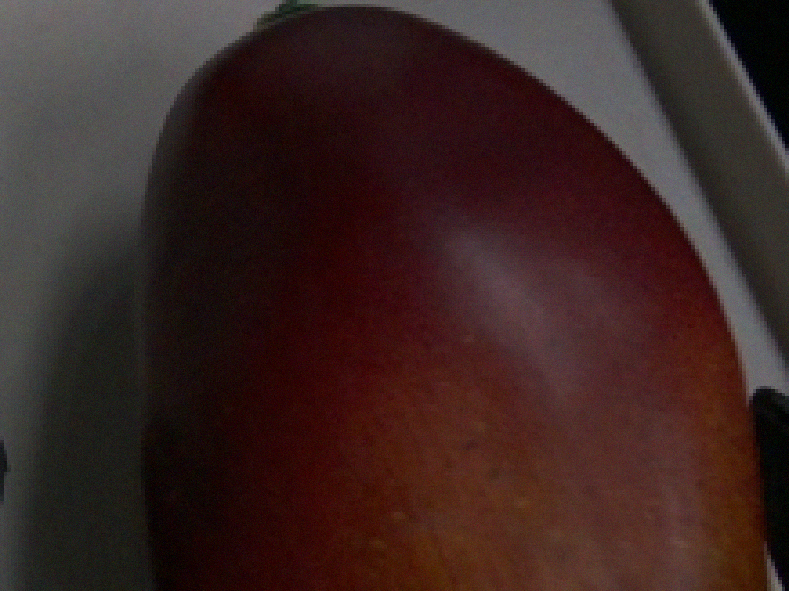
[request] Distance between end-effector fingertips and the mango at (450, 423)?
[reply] approximately 30 mm
